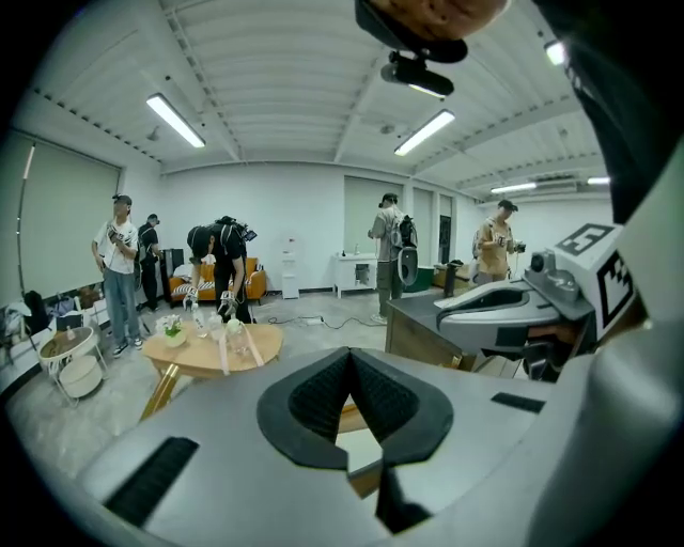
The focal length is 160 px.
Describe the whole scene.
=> This is a wide fisheye view of a bright, white-walled room where several people are standing around, some wearing caps and handling equipment. A wooden table with a small potted plant of white flowers stands on the left, with an orange sofa behind it. Grey gripper hardware with black fingers fills the foreground, and a similar device with black-and-white markers is on the right.
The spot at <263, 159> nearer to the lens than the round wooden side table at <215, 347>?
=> no
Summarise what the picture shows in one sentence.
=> A fisheye camera on a gripper looks out over a white room with several people, tables, an orange sofa and long ceiling lights.
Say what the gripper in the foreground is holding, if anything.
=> Nothing that can be seen.
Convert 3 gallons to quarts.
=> 12 quarts
